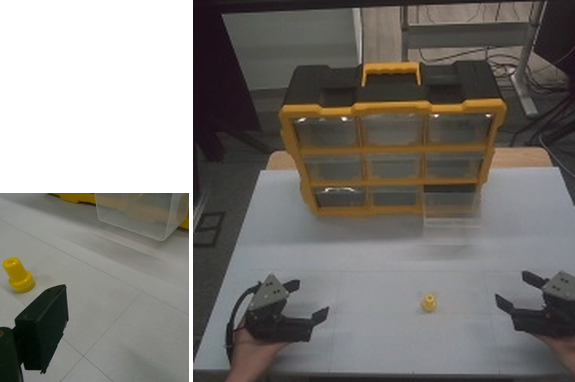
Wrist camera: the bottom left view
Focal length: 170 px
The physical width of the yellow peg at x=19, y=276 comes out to 2.1 centimeters.
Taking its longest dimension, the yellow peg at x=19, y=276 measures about 4.1 centimeters.
